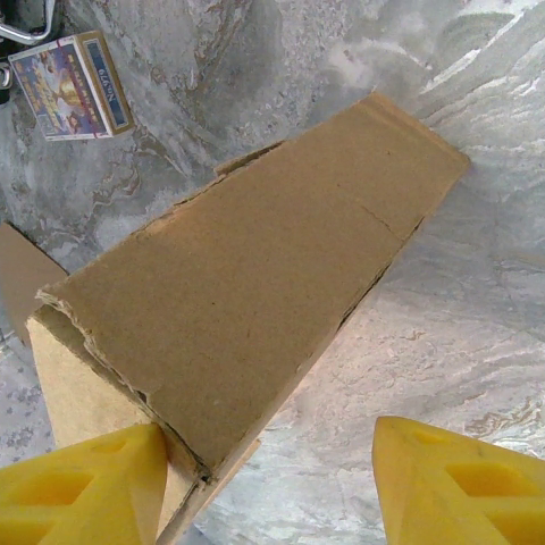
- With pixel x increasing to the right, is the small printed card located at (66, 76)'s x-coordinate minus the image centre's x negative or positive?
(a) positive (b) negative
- b
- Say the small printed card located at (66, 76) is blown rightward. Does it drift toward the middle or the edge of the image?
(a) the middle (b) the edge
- a
